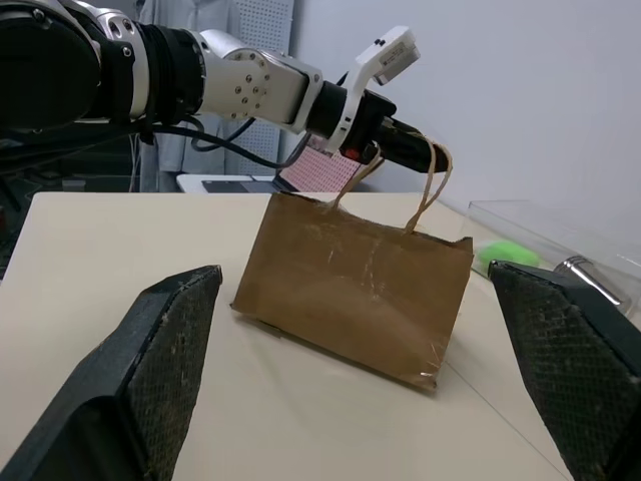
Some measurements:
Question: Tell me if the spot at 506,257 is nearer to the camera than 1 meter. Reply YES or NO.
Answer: YES.

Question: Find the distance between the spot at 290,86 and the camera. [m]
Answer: Around 0.313 meters.

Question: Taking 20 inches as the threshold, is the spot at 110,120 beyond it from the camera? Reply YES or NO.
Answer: NO.

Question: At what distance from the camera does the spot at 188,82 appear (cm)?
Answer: Around 25.9 centimeters.

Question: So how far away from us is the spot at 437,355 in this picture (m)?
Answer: Around 0.338 meters.

